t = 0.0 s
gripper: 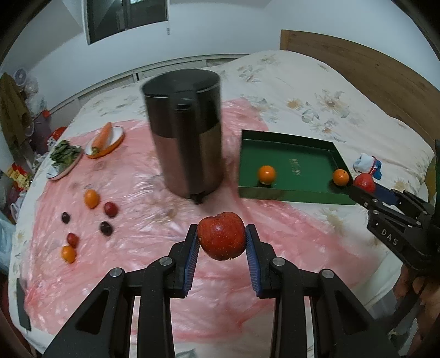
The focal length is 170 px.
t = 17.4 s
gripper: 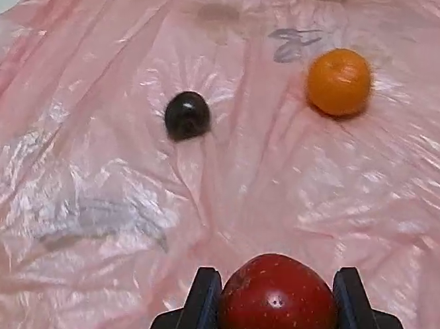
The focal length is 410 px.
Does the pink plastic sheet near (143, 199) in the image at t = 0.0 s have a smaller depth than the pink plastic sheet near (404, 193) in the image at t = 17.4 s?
no
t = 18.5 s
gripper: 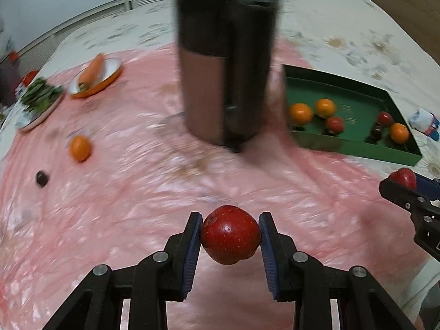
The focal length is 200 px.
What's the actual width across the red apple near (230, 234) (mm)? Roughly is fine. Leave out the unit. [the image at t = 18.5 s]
31
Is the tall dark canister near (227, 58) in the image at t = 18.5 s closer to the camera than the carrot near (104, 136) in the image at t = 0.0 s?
yes
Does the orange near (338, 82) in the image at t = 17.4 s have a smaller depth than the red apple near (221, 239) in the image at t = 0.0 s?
no
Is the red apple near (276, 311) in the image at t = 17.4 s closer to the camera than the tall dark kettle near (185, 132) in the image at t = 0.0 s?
yes
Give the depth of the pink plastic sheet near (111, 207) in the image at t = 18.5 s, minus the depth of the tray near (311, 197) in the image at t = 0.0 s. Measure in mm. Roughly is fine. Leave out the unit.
-81
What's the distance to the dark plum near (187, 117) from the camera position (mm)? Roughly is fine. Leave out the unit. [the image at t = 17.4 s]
232
